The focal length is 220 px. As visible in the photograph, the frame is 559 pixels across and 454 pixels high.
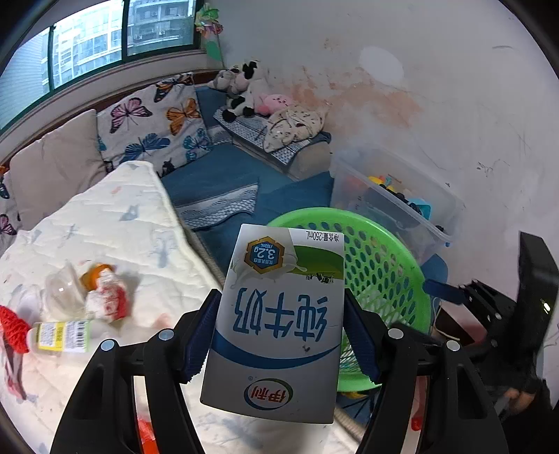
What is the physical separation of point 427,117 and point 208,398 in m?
0.88

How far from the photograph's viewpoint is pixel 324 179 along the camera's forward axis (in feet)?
3.16

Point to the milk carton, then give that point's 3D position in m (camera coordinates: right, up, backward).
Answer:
(279, 314), at (0.001, -0.037, -0.100)

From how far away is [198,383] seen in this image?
162 millimetres

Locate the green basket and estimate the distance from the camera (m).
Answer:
(384, 251), 0.338 m

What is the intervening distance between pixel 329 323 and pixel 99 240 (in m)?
0.36

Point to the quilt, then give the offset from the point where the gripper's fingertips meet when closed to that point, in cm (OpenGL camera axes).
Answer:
[122,223], offset (-25.8, 5.8, -15.7)

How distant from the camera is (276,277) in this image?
0.363ft

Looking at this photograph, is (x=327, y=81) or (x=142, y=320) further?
(x=327, y=81)

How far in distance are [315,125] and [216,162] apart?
52.0 cm

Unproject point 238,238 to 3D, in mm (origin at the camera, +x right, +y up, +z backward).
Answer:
(-23, -1, -125)

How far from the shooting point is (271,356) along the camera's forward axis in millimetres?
87

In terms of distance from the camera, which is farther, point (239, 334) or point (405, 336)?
point (239, 334)

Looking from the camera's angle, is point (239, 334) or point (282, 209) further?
point (282, 209)

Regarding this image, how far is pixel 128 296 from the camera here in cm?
20.9

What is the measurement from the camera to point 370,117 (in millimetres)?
722

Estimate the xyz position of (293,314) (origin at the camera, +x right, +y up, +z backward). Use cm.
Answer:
(0.7, -3.7, -9.9)

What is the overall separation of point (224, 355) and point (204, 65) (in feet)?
6.94

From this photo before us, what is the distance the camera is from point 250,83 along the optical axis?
36.45 inches

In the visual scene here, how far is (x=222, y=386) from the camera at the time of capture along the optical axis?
0.260ft
